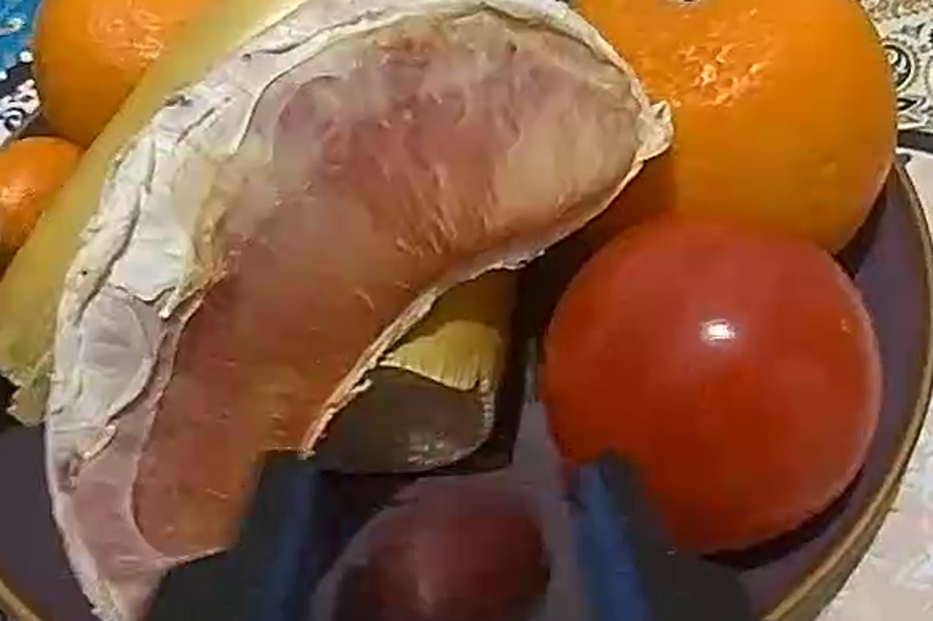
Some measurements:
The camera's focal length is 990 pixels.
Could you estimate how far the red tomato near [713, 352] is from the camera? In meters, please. 0.122 m
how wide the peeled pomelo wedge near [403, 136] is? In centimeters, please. 4.4 cm
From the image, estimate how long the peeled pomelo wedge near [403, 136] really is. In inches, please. 3.6 in
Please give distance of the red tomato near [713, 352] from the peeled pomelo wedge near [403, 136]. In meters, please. 0.049 m
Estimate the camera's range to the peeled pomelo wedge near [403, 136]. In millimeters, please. 130 mm
